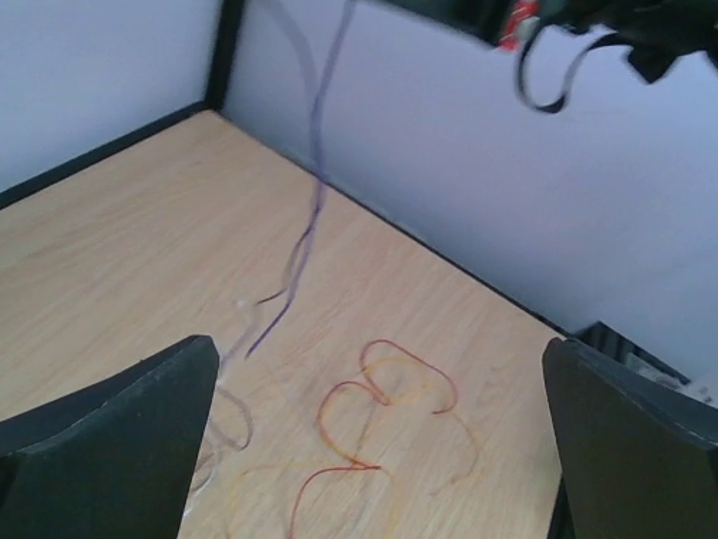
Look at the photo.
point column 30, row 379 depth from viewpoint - 52.0 centimeters
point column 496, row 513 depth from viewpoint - 58.6 centimeters
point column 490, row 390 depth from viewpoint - 70.3 centimeters
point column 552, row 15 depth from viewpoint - 22.5 centimeters
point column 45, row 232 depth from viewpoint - 63.5 centimeters
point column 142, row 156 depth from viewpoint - 77.6 centimeters
